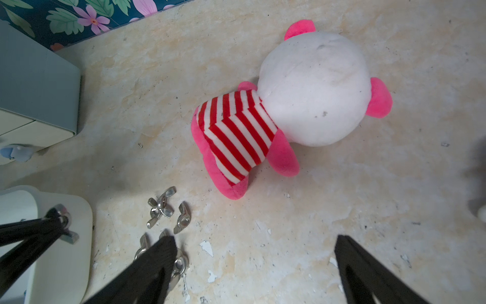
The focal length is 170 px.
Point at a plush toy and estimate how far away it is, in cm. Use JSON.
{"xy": [316, 94], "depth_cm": 14.4}
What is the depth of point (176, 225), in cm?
21.7
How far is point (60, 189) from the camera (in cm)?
27.6
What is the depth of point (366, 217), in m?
0.179
